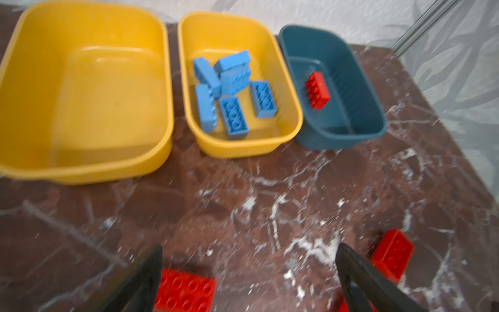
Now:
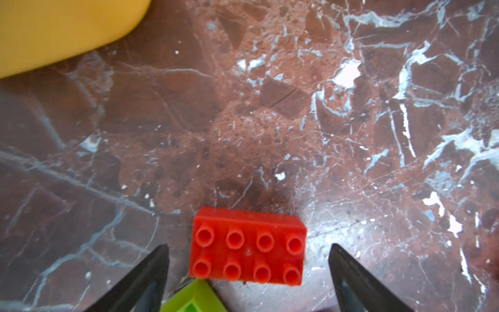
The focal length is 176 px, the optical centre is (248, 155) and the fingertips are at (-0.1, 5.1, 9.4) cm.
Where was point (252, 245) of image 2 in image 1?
[184, 288]
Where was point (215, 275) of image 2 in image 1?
[161, 305]
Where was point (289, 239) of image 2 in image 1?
[205, 286]
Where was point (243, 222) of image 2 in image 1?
[183, 276]
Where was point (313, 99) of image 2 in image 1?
[231, 213]
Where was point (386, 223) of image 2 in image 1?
[263, 288]
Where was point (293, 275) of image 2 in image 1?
[204, 308]
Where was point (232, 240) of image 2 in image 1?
[174, 284]
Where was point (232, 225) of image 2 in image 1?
[177, 277]
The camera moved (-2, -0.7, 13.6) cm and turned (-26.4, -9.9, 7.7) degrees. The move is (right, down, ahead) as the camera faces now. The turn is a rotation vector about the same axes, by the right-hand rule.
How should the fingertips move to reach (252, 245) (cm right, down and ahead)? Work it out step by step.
Match in image 1: (184, 288)
Lens distortion: small, but non-square pixels can throw off triangulation
Depth by eye ≈ 9.7 cm
Right of the camera ≈ 0.2 cm
Down from the camera ≈ 4.7 cm
From the fingertips = (right, down, depth) - fingertips = (0.2, 4.7, 9.7) - (-0.1, 5.1, 9.4) = (0.3, -0.4, 0.3) cm
Between the fingers? yes
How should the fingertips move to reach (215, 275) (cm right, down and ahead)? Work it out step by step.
Match in image 1: (161, 305)
Lens distortion: small
Without the rotation = (161, 305) rotated by (26.4, 9.9, -7.7) degrees = (221, 201)
Disparity in y = 201 - 275 = -74 px
Pixels from centre = 201 - 155 = 46 px
Depth = (focal length * move down - pixels from centre * move ahead) / disparity = (176 * (-0.7) - 46 * 13.6) / (-74) = (-123.2 - 625.6) / (-74) = -748.8 / (-74) = 10.1 cm
Right of the camera ≈ -1.9 cm
Down from the camera ≈ 6.5 cm
From the fingertips = (right, down, depth) - fingertips = (-1.9, 6.5, 10.1) - (-0.1, 5.1, 9.4) = (-1.8, 1.4, 0.7) cm
Between the fingers? maybe
